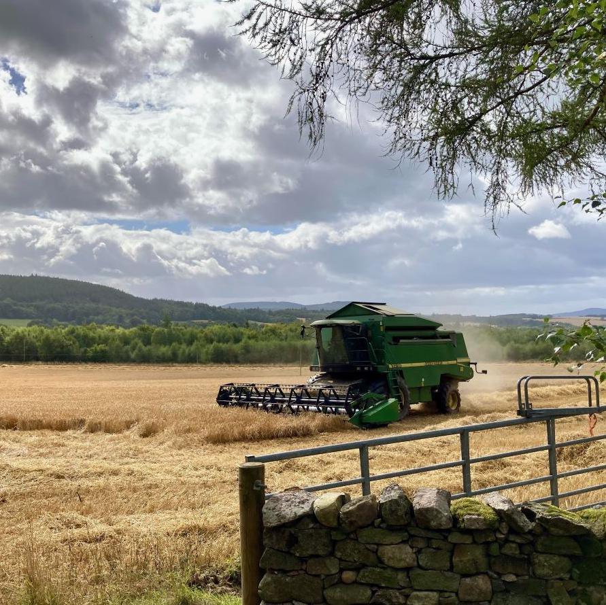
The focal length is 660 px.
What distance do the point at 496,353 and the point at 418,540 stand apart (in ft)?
130

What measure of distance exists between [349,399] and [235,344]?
49.1 metres

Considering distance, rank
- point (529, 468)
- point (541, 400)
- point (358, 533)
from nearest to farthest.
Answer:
point (358, 533) → point (529, 468) → point (541, 400)

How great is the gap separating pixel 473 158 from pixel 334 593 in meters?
4.13

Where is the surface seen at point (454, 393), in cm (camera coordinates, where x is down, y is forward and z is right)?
(276, 2008, 461)

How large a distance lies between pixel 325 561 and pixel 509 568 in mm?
1102

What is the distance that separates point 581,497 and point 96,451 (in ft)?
28.3

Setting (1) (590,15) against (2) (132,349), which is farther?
(2) (132,349)

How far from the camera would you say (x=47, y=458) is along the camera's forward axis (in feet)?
38.4

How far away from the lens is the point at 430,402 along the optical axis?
20.3m

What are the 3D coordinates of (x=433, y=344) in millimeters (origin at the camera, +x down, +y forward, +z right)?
(1215, 19203, 3793)

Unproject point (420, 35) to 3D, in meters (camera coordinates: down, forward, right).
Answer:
(-2.33, 5.76, 1.02)

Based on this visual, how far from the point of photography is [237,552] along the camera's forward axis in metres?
5.82

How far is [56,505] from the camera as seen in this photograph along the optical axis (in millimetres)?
8508

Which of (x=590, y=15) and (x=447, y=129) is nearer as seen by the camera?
(x=590, y=15)

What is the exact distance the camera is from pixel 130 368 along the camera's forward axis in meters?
55.2

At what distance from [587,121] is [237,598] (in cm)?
494

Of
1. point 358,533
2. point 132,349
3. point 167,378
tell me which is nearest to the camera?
point 358,533

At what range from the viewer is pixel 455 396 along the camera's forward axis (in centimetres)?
2012

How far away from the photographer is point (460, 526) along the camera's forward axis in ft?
13.0

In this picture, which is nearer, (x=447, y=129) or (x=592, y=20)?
(x=592, y=20)

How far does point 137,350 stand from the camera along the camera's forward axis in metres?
67.4

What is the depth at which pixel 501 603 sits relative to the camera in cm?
393
